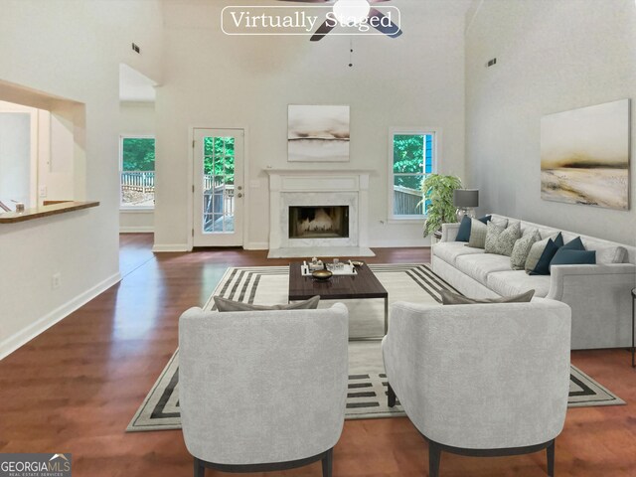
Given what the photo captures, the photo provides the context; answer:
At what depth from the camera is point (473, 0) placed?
7453mm

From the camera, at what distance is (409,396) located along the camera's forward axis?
2.02 m

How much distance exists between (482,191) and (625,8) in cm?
364

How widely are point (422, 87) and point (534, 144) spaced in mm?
2801

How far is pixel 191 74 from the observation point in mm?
7621

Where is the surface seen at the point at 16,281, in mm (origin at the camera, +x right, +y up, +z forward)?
(-2281, -327, 3525)

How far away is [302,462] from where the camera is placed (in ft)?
6.02

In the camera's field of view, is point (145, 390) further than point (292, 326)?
Yes

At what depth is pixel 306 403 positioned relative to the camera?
1.79 m

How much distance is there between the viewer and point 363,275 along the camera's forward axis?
4172 mm

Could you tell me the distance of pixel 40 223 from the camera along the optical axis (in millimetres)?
3875

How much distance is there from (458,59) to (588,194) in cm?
425

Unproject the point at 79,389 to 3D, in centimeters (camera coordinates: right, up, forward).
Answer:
(-145, -91, 283)

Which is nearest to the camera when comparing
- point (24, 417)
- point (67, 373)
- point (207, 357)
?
point (207, 357)

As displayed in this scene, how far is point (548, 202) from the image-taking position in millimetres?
5402

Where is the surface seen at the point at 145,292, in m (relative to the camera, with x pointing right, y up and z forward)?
(-1.89, -0.59, 5.11)

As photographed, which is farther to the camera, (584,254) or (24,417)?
(584,254)

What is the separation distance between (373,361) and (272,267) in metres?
3.35

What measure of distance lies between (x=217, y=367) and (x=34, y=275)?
112 inches

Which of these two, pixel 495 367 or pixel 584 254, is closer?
pixel 495 367

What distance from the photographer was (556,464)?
2096mm

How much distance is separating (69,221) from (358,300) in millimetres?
2890

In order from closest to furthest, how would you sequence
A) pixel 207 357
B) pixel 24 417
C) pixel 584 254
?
pixel 207 357 → pixel 24 417 → pixel 584 254
